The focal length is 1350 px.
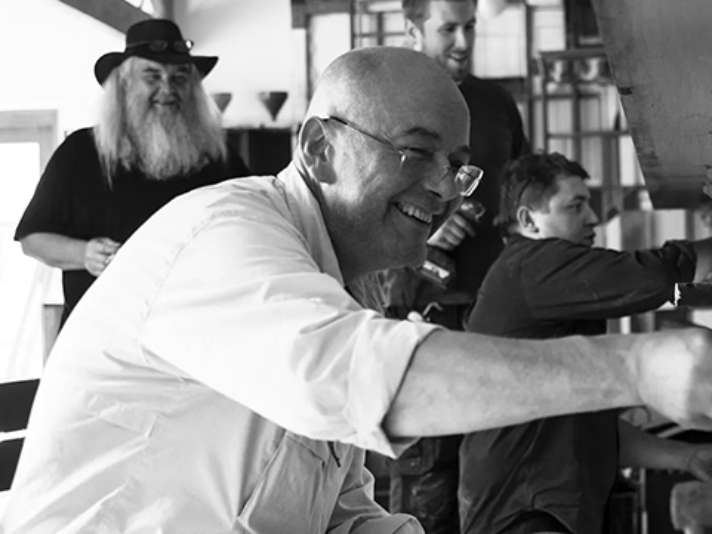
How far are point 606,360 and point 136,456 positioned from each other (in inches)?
25.3

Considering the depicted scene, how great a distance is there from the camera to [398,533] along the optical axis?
1.90m

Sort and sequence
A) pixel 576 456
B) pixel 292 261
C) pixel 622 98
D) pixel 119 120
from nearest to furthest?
pixel 292 261
pixel 622 98
pixel 576 456
pixel 119 120

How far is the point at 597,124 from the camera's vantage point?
312 inches

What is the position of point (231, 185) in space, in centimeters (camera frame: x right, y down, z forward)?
(-15, -10, 166)

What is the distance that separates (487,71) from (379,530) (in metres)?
6.48

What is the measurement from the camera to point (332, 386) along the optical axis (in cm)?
122

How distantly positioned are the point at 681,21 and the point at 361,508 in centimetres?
98

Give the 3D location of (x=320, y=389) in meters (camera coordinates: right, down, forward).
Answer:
(-0.03, 0.11, 1.22)

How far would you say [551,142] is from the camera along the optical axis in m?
7.94

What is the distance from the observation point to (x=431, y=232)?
187 centimetres

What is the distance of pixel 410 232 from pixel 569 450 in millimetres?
1122

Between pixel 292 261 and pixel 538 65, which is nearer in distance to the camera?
pixel 292 261

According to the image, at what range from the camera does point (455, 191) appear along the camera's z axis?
178cm

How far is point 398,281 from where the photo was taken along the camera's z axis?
141 inches

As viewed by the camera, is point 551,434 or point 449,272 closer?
point 551,434

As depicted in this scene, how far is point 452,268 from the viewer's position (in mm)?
3612

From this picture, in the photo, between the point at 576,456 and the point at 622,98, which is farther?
the point at 576,456

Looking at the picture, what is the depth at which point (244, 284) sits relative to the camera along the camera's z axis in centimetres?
136

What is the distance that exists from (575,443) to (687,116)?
3.68ft

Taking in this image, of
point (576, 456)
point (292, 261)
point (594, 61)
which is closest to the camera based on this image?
point (292, 261)

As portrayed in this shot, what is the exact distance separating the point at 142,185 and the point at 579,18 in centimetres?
523

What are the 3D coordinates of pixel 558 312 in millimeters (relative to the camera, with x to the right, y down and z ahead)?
(425, 96, 2806)
